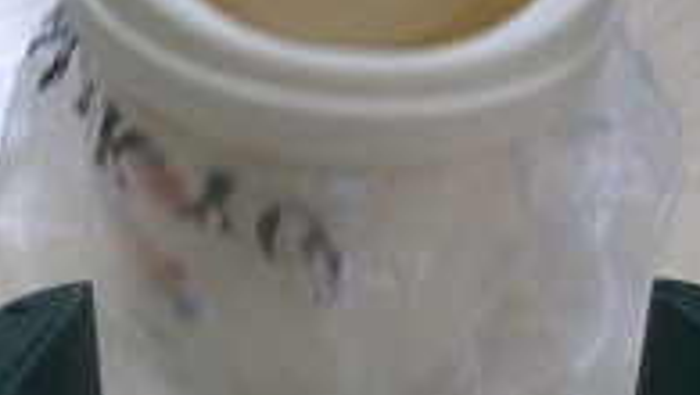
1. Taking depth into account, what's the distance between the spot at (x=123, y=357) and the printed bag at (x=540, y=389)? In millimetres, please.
119 millimeters.
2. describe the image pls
A blurry close-up shows a pale round container with a thick white rim and a tan inside, surrounded by clear plastic with dark lettering, between two dark gripper fingers.
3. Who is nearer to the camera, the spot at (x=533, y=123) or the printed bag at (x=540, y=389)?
The spot at (x=533, y=123).
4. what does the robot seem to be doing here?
The gripper seems to be reaching for a round white-rimmed container wrapped in clear plastic.
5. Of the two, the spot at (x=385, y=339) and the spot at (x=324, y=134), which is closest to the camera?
The spot at (x=324, y=134).
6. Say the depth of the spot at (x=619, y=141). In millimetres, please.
223 millimeters.
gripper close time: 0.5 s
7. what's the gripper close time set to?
0.5 s
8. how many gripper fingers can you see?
Two gripper fingers are visible.
